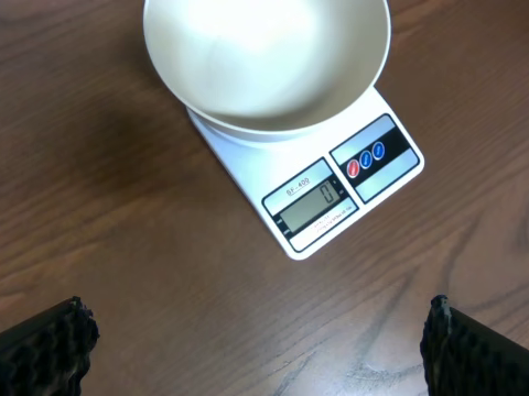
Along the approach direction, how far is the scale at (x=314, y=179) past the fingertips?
212 mm more.

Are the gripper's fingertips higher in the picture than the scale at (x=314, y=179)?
No.

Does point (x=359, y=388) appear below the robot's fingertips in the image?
Yes.

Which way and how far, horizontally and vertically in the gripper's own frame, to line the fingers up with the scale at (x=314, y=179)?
It's 45 mm right and 48 mm down.

